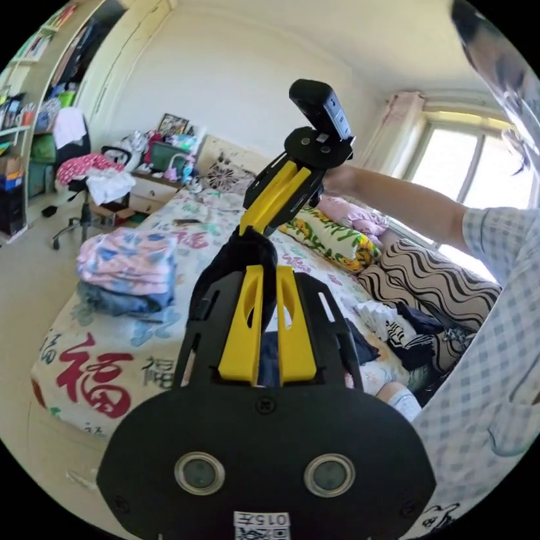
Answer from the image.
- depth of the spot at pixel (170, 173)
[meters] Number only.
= 1.789
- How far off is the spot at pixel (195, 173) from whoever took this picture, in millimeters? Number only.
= 1986
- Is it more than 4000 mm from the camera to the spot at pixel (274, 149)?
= Nope
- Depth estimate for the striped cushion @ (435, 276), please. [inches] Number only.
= 42.3
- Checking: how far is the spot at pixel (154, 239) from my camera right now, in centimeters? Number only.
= 54.0
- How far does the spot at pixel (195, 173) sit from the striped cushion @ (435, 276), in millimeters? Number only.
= 2693
